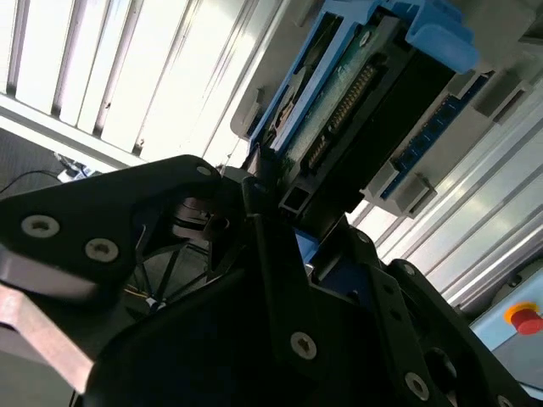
Estimate the camera's range to pixel <29, 348>. Roughly is fine.

7 centimetres.

distance from pixel <217, 270> to pixel <361, 241>? Roughly is fine.

5 centimetres.

I want to know how far pixel <29, 348> is from pixel <295, 185>. Roughly is fine.

8 centimetres.

Is the camera more than 20 centimetres away from pixel <522, 308>? (yes/no)

Yes.

From this vantage point, how far off is pixel <252, 59>? Roughly is fine.

29 centimetres.

What's the depth of pixel <361, 241> in this frame? Roughly is fine.

12 centimetres.

Which object, pixel <217, 270> or pixel <122, 221>, has more distance to the camera?

Pixel <217, 270>.

